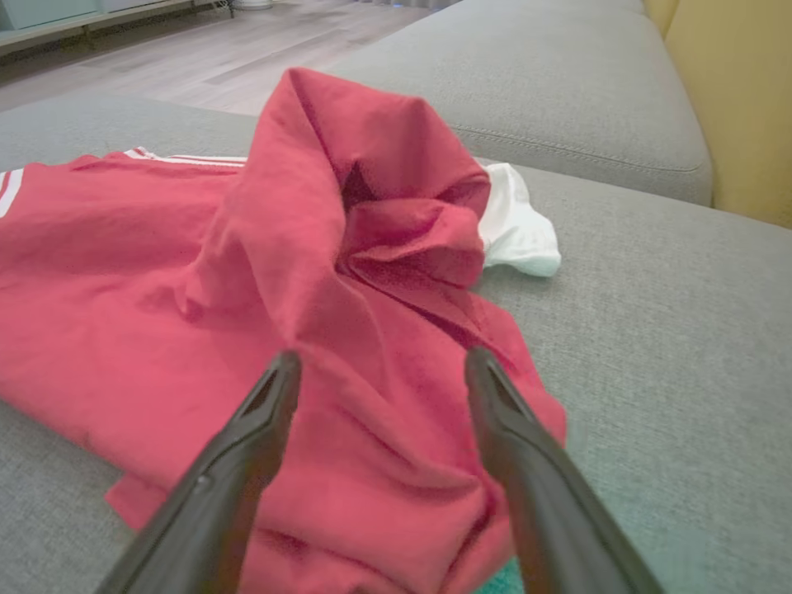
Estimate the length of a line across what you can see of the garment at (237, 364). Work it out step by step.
Real size ≈ 17.2 cm
Edges: (123, 516), (431, 109)
Size in pixels = √((431 - 123)² + (516 - 109)²) = 510 px
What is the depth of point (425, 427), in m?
0.130
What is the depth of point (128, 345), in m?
0.160
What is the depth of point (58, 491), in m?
0.134
